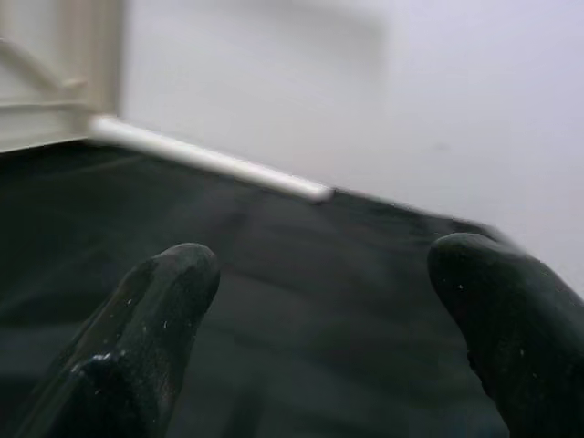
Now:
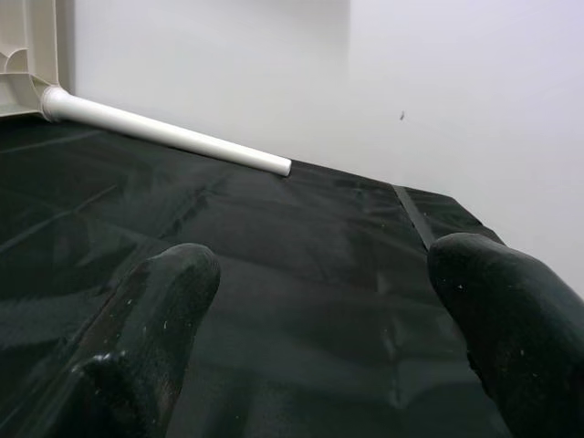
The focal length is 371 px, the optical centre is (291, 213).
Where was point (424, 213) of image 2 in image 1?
hidden
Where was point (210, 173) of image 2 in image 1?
[245, 199]
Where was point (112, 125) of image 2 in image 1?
[156, 151]
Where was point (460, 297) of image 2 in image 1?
on the gripper
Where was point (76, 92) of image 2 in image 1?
[123, 119]
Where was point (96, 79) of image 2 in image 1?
[143, 109]
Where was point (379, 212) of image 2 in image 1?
[410, 239]
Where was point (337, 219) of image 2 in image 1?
[367, 246]
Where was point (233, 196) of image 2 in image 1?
[266, 222]
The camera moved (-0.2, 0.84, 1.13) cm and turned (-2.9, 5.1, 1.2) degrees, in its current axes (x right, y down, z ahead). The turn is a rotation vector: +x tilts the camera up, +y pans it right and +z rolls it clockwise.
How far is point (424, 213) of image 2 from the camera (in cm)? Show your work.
In image 1: hidden, so can't triangulate
Estimated depth ≈ 51.2 cm
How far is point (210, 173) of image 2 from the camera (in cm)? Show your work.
In image 1: (245, 199)
Lens distortion: small
With the camera's turn undone = (245, 199) rotated by (2.9, -5.1, -1.2) degrees = (210, 181)
Parallax in y = 181 − 173 = 8 px, too small to triangulate
Estimated depth ≈ 47.5 cm
